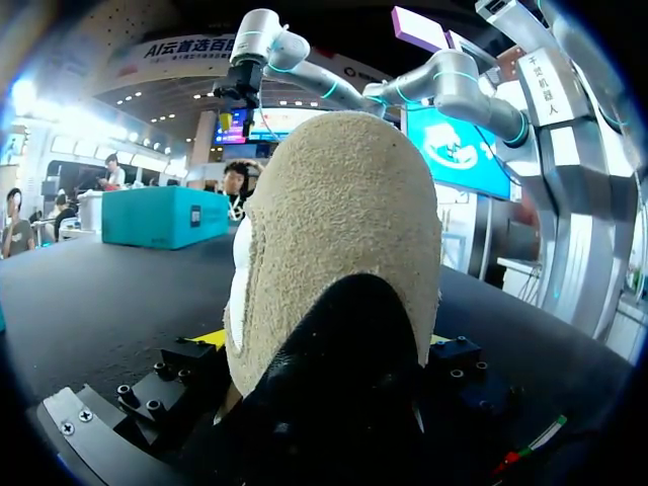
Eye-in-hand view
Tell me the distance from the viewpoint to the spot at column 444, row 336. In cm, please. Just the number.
15.8
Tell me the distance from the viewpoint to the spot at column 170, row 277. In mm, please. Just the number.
236
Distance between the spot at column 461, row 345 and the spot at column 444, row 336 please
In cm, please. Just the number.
11.3
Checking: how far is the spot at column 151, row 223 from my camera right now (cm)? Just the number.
36.7
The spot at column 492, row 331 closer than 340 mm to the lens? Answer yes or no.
Yes
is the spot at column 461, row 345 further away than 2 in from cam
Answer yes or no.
Yes
